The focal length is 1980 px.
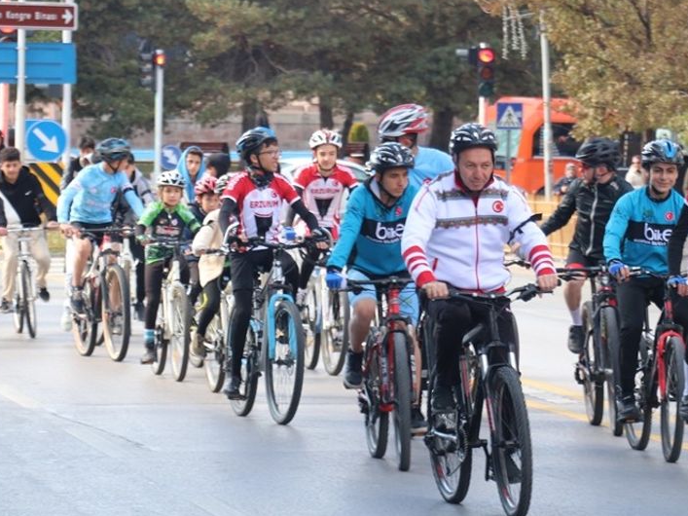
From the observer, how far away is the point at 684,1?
3229 centimetres

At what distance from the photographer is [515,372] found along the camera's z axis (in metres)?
8.45

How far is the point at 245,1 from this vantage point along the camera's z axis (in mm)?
55828

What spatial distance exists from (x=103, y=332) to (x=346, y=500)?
7.67m

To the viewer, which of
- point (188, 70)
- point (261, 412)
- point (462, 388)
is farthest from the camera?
point (188, 70)

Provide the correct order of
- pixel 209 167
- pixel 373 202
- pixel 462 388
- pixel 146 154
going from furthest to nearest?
pixel 146 154 > pixel 209 167 > pixel 373 202 > pixel 462 388

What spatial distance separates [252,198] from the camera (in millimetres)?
13079

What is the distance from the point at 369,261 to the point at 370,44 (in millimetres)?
47786

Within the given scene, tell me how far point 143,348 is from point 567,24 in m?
17.6

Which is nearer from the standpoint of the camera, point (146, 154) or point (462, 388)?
point (462, 388)

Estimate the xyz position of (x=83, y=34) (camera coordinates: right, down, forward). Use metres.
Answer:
(-7.19, -6.16, 54.72)

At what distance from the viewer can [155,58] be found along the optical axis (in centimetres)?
3768

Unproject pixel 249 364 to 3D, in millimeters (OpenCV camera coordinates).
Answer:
(-597, 675, 12545)

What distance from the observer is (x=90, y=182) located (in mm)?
16933

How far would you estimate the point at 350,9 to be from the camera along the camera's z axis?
58.0m

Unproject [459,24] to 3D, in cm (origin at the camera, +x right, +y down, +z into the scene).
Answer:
(344, -693, 5860)

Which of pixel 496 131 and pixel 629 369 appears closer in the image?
pixel 629 369

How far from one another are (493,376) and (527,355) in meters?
8.43

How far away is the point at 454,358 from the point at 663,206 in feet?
8.65

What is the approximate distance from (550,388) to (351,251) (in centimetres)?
402

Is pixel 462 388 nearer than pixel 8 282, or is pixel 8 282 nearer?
pixel 462 388

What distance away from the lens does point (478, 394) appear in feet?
28.6

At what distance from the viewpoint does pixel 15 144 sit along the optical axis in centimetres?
3434
